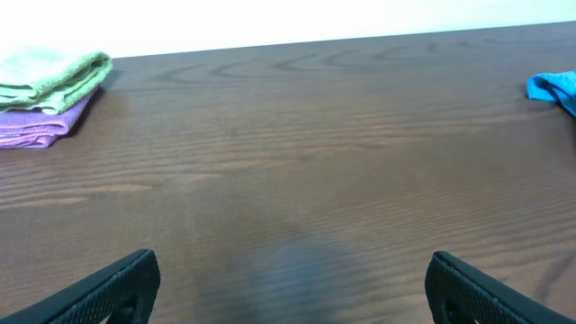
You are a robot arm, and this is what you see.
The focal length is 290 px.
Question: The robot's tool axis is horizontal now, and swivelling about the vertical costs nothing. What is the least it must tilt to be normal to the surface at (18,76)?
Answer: 86 deg

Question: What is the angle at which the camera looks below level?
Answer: 43 deg

